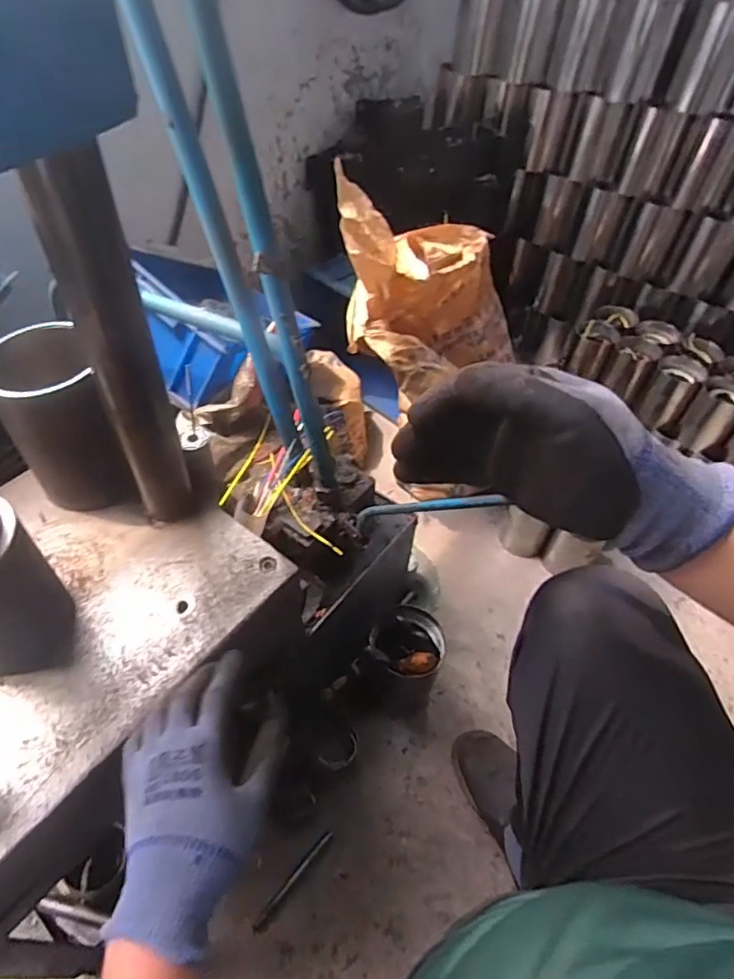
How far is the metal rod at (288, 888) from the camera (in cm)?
77.7
